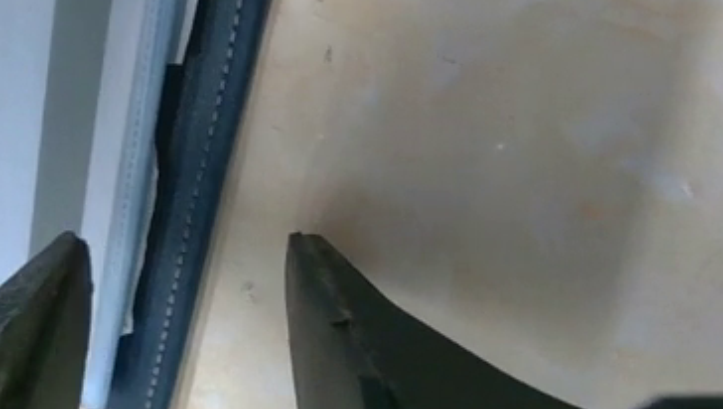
What distance is the grey-white credit card at (18, 106) from the camera at? Use meters. Reply in plain English.

The range from the camera to the grey-white credit card at (18, 106) is 0.16 meters.

Estimate how far from the lens pixel (64, 316) is. Use meters. Reply in plain English.

The depth of pixel (64, 316) is 0.11 meters.

How far does the camera sit from pixel (592, 227)? Use meters. Reply in plain English.

Measured from the camera, pixel (592, 227) is 0.13 meters away.

The grey-white credit card at (18, 106) is how far from pixel (64, 316)? Use meters. Reply in plain English.

The straight-line distance between pixel (64, 316) and the grey-white credit card at (18, 106) is 0.06 meters.

Taking 0.3 meters as the threshold, is pixel (493, 314) beyond it from the camera? (yes/no)

no

Based on this photo, what's the distance between pixel (277, 165) and pixel (86, 78)? Use meters. Reply in plain English.

distance from pixel (277, 165) to pixel (86, 78) is roughly 0.04 meters

I'd like to know the distance between pixel (138, 62) and pixel (592, 227). Use meters. Reply in plain English.

As the crow flies, pixel (138, 62) to pixel (592, 227) is 0.08 meters.

